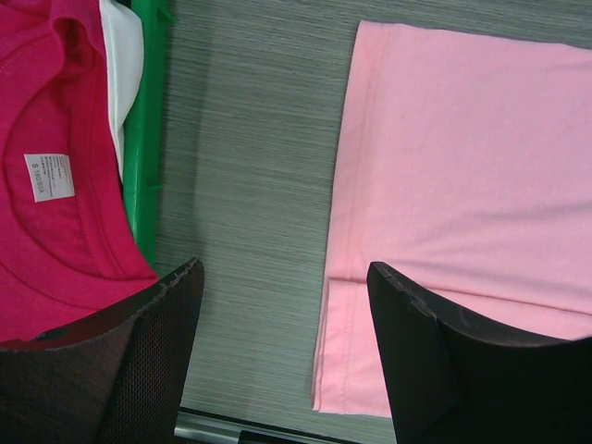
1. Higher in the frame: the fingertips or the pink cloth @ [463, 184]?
The pink cloth @ [463, 184]
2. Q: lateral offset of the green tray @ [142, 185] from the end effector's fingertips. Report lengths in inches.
Left 3.9 in
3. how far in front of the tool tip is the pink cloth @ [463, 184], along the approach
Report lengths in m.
0.124 m
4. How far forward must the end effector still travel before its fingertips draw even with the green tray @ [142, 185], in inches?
3.8 in
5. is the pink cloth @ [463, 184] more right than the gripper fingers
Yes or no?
Yes
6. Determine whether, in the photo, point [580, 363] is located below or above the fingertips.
Below
